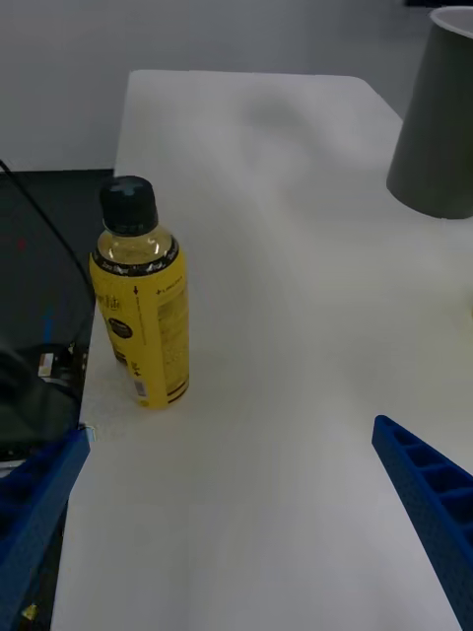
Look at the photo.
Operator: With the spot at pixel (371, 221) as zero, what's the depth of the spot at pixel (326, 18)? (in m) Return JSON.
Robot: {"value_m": 1.05}
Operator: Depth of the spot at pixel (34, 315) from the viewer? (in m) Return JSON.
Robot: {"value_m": 1.35}
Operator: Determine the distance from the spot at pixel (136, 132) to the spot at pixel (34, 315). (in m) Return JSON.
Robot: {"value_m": 0.89}
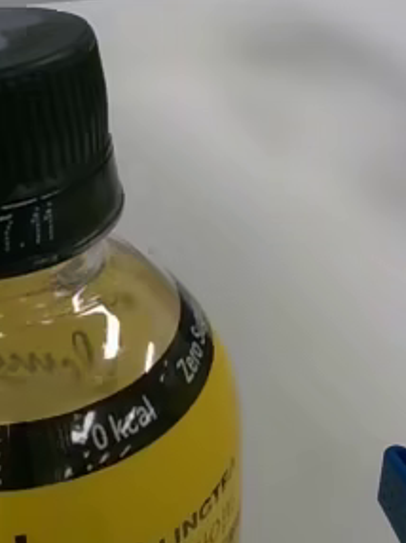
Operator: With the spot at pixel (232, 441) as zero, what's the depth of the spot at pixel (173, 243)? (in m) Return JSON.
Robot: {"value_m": 0.33}
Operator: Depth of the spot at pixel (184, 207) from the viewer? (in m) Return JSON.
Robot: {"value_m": 0.47}
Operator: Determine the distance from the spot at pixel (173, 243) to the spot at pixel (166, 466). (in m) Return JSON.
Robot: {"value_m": 0.35}
